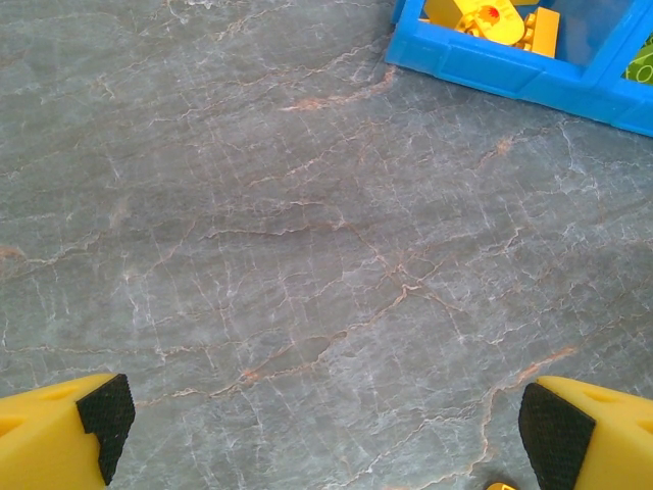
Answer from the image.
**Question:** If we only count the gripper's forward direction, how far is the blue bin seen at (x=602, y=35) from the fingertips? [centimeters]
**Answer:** 24.9cm

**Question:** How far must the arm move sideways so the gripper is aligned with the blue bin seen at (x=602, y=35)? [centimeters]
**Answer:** 19.2cm right

